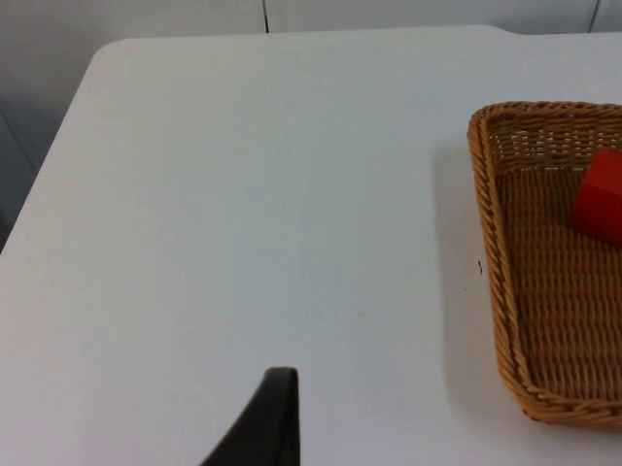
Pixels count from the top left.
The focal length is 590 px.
### Camera-to-basket at column 489, row 243 range?
A) 25.8 cm B) 44.0 cm
B

### What's the depth to the spot at pixel column 345, row 211?
A) 8.1 cm B) 54.7 cm C) 29.0 cm D) 15.3 cm
B

### Can you measure the basket at column 489, row 243 to the spot at pixel column 230, row 446?
A) 71.4 cm B) 143.0 cm C) 35.7 cm D) 286.2 cm
C

### Which of these two is further from the camera: the spot at pixel column 109, row 313, the spot at pixel column 67, row 204?
A) the spot at pixel column 67, row 204 B) the spot at pixel column 109, row 313
A

### Is the gap between the camera and the spot at pixel column 6, row 424 smaller than 77 cm?
A) No B) Yes
B

### Looking at this photo, would you say the spot at pixel column 252, row 200 is nearer to the camera than the spot at pixel column 230, row 446?
A) Yes B) No
B

### I'd like to know the distance between the spot at pixel column 109, row 313 and the spot at pixel column 566, row 236.
A) 38.2 cm B) 20.0 cm
A

### The spot at pixel column 67, row 204 and the spot at pixel column 252, row 200: distance?
A) 33.5 cm B) 17.6 cm
B

